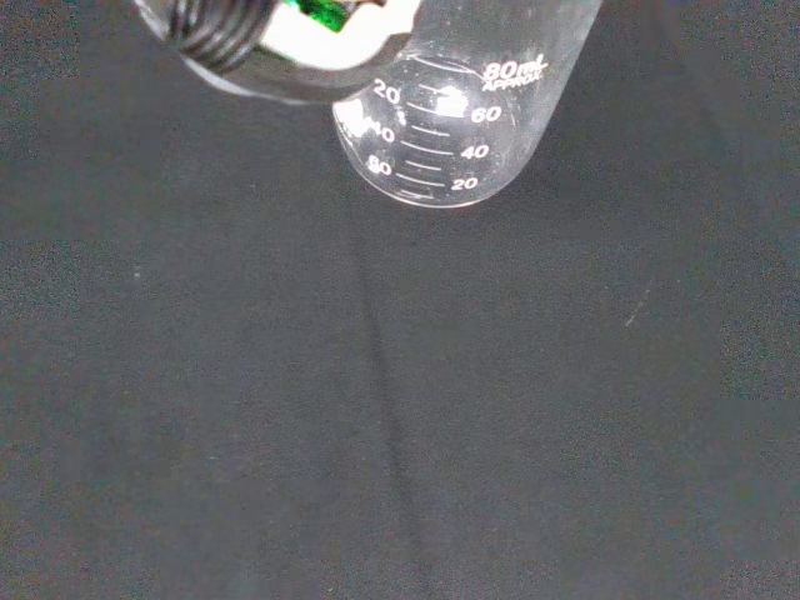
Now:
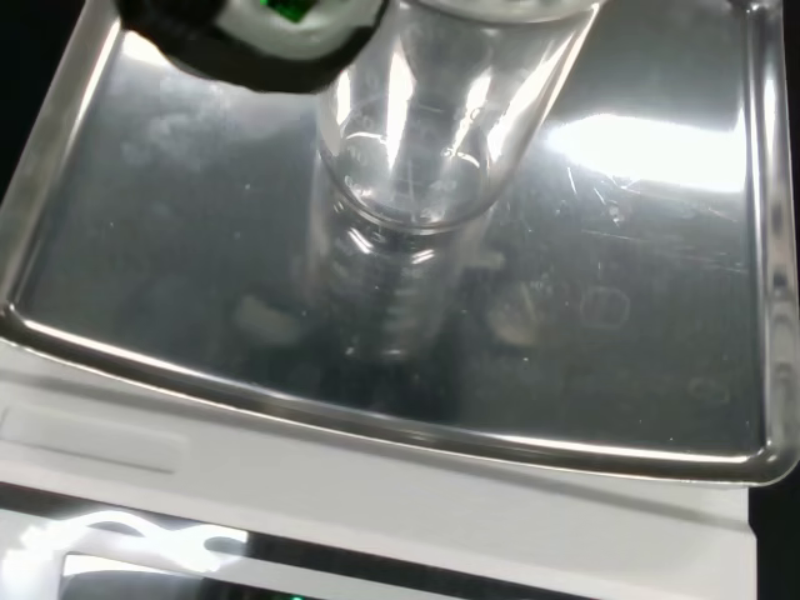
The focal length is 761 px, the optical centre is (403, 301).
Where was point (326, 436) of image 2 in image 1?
out of view
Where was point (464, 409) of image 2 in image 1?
out of view
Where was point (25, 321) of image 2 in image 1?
out of view
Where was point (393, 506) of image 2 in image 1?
out of view
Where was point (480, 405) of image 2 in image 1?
out of view
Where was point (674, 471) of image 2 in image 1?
out of view
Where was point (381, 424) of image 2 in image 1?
out of view
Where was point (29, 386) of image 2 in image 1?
out of view
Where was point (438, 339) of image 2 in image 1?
out of view
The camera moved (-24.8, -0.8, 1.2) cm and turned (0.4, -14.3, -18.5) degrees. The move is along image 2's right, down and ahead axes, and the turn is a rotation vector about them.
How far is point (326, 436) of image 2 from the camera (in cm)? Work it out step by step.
Match in image 1: out of view, so can't triangulate
Depth ≈ 18.0 cm
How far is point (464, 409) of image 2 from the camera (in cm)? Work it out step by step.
Match in image 1: out of view, so can't triangulate
Depth ≈ 17.7 cm
